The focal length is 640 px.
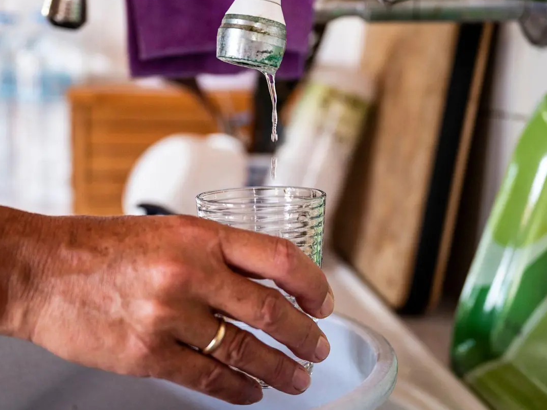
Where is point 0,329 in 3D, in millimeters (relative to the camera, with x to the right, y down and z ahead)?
(-128, 58, 303)

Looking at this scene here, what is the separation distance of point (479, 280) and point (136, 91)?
137cm

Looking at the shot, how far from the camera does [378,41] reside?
100 cm

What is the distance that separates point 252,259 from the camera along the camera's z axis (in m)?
0.29

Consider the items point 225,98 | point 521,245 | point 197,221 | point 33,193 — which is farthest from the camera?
point 33,193

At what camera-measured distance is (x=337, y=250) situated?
3.49 ft

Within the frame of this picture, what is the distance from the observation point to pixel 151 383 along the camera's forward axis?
46cm

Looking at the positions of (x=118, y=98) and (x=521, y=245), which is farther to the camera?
(x=118, y=98)

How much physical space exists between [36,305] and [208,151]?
0.67 meters

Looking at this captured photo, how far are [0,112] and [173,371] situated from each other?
2.49m

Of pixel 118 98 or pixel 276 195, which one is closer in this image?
pixel 276 195

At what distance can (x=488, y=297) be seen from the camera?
0.56 metres

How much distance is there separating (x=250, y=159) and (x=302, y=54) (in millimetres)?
407

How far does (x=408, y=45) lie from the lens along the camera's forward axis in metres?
0.85

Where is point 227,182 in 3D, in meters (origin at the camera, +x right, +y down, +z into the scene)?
(-0.07, -0.03, 0.94)

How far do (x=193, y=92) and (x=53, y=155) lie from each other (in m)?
1.69

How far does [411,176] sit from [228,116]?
95 cm

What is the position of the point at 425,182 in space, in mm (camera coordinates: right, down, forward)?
(170, -25, 711)

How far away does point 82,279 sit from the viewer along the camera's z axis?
293mm

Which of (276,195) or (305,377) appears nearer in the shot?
(305,377)

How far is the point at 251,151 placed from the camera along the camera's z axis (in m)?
1.18

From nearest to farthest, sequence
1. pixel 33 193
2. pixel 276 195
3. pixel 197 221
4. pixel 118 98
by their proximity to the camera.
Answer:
pixel 197 221, pixel 276 195, pixel 118 98, pixel 33 193

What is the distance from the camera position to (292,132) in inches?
41.9
